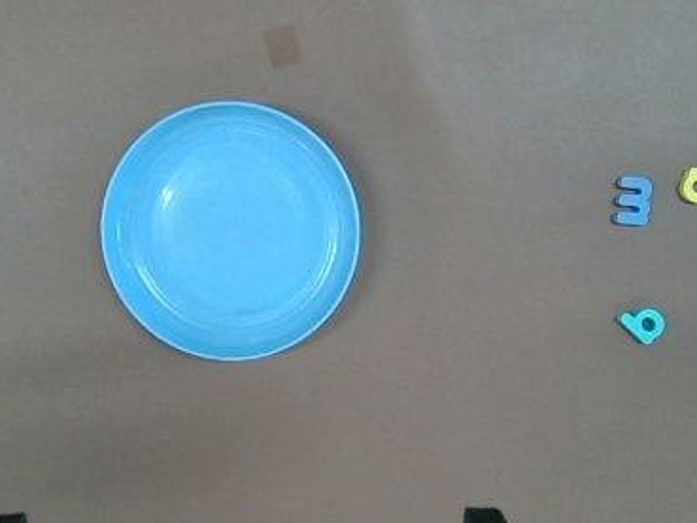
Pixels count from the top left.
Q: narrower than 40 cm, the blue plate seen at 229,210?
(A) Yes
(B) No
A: A
